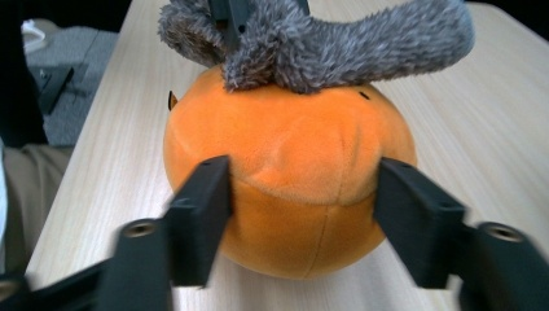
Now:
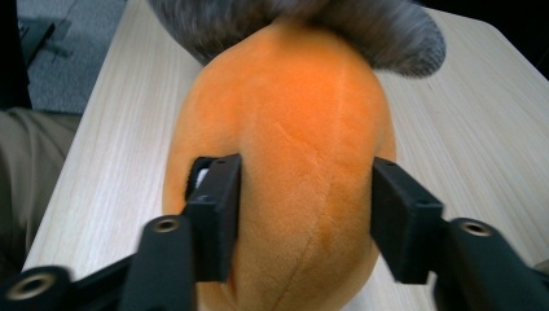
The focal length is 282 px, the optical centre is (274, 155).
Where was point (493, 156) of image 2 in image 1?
[508, 138]
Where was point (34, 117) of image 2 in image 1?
[44, 151]
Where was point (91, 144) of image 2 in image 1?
[84, 167]
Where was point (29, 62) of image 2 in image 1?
[52, 106]
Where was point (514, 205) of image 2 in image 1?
[538, 187]
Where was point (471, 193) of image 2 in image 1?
[486, 179]
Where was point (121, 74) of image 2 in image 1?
[113, 99]
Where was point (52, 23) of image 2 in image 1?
[71, 68]
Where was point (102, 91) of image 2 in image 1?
[96, 116]
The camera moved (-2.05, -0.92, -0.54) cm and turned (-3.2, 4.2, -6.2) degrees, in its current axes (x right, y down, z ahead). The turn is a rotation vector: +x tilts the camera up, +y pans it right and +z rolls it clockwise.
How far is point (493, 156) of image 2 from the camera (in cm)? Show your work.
In image 1: (508, 138)
Lens distortion: small
Corrected for the turn = (508, 138) rotated by (3.2, -4.2, 6.2) degrees = (477, 147)
Disparity in x = 477 - 493 = -16 px
Pixels from centre = 477 - 274 = 203 px
Depth = (focal length * move right - pixels from centre * move ahead) / disparity = (282 * (-2.05) - 203 * (-0.54)) / (-16) = (-578.1 - (-109.62)) / (-16) = -468.48 / (-16) = 29.3 cm
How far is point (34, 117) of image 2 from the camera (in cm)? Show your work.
In image 1: (44, 151)
Lens distortion: small
Corrected for the turn = (44, 151) rotated by (3.2, -4.2, 6.2) degrees = (9, 107)
Disparity in x = 9 - 34 = -25 px
Pixels from centre = 9 - 274 = -265 px
Depth = (focal length * move right - pixels from centre * move ahead) / disparity = (282 * (-2.05) - (-265) * (-0.54)) / (-25) = (-578.1 - 143.1) / (-25) = -721.2 / (-25) = 28.8 cm
